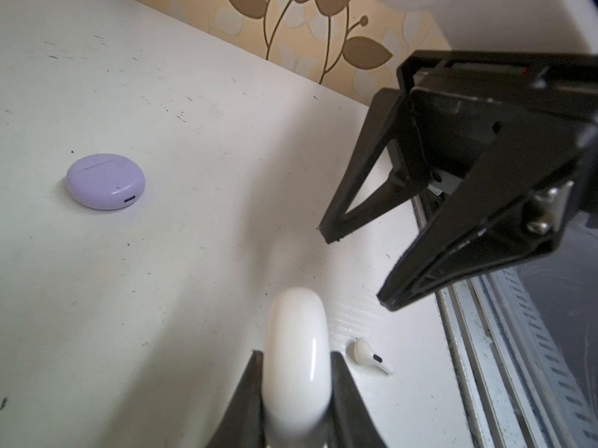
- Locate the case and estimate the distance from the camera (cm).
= 296,357, 8 centimetres
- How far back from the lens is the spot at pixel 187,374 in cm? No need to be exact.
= 14
